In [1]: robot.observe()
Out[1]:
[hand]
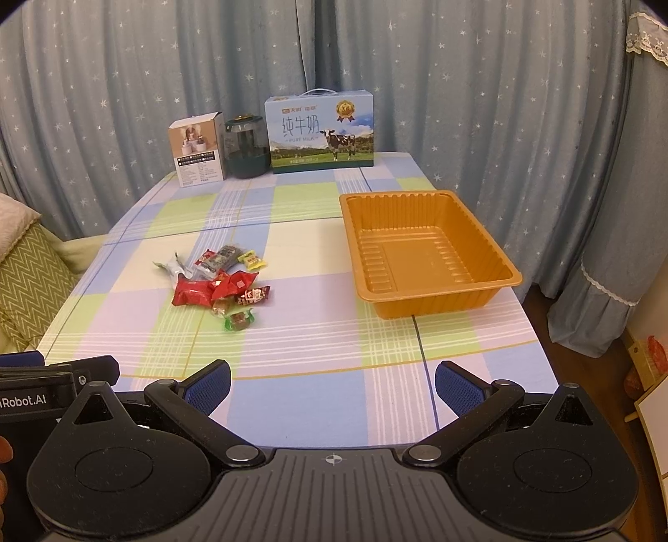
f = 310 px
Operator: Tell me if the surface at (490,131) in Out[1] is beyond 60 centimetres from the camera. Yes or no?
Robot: Yes
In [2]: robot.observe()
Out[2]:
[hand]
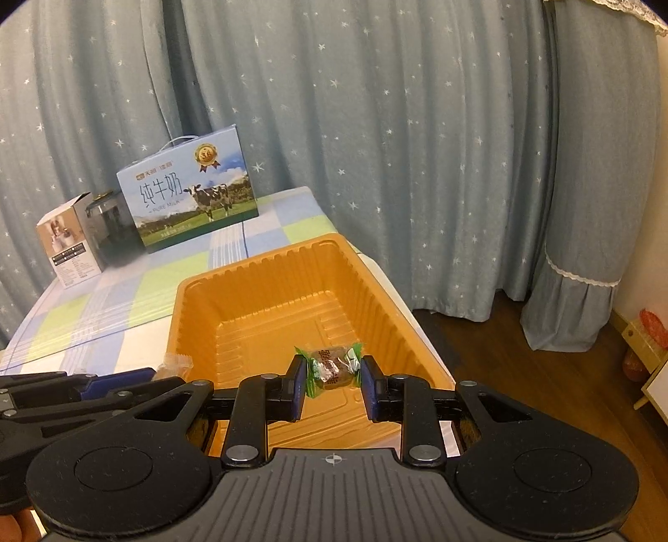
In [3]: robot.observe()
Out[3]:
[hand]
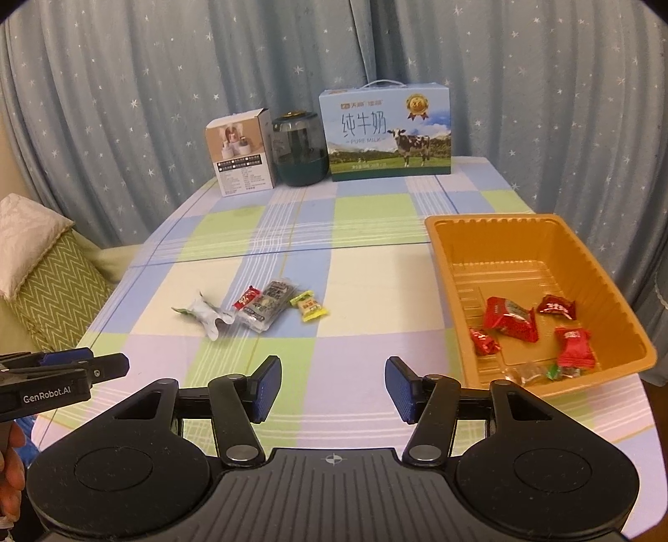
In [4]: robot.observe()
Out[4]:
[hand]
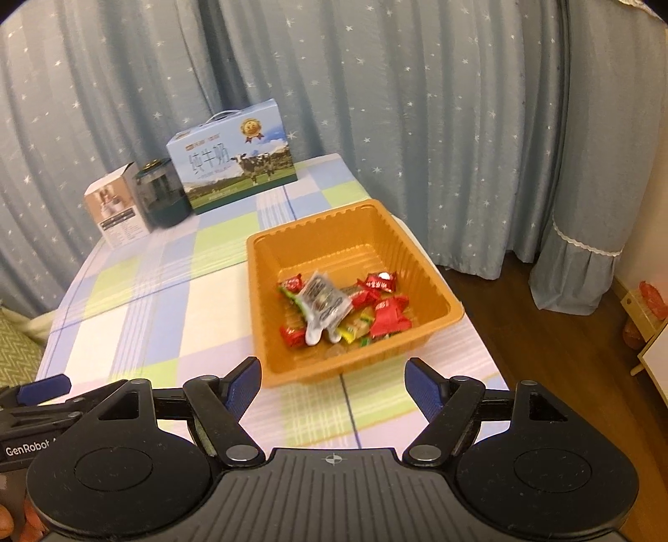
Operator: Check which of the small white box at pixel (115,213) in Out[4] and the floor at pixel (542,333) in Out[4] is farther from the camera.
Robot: The floor is more distant.
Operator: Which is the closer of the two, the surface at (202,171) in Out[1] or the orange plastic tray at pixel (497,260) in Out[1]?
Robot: The orange plastic tray at pixel (497,260) in Out[1], by the look of it.
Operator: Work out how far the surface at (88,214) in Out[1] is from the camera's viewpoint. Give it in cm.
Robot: Approximately 103 centimetres.
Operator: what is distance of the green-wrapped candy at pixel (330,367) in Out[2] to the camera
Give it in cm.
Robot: Depth: 14 centimetres.
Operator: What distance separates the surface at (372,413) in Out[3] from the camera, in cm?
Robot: About 27 centimetres from the camera.
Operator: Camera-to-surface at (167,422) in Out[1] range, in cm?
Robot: Maybe 7 centimetres.
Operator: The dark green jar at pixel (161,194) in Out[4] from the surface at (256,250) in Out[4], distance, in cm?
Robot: 42 centimetres or so.
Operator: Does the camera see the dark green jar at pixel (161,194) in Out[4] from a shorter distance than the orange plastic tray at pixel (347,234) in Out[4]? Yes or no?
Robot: No
